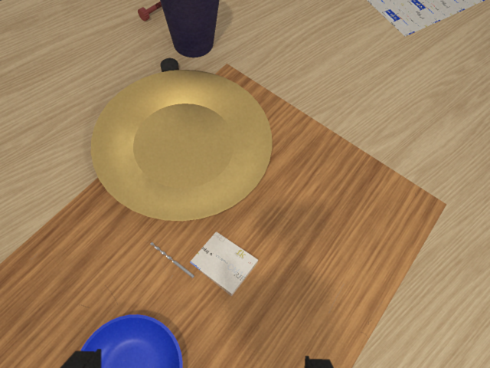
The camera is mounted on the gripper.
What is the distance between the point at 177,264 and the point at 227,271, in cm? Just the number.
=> 5.7
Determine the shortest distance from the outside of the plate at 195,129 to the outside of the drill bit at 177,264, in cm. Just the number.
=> 2.8
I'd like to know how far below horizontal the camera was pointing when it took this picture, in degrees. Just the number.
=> 63
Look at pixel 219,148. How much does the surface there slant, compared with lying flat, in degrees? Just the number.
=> 0
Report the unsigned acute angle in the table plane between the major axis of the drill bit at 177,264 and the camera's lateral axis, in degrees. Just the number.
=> 37
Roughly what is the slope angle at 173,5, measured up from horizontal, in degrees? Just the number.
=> 83
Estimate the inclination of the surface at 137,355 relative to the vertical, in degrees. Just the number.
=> 90
